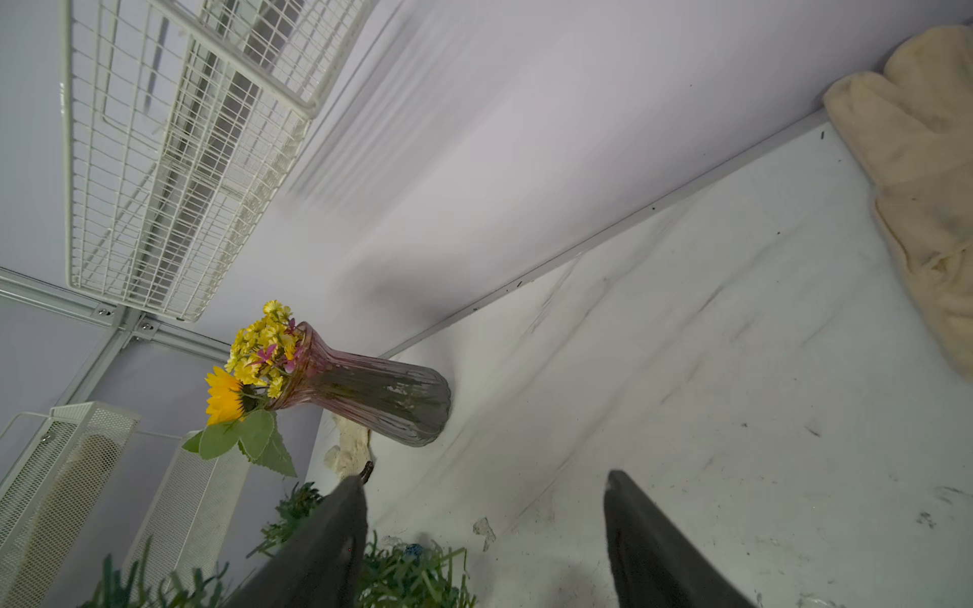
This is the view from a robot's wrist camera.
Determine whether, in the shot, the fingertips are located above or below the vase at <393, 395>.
below
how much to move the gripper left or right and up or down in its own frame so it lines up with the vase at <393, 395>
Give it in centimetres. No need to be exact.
left 11 centimetres; down 21 centimetres
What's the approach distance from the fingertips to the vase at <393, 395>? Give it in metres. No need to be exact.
about 0.27 metres
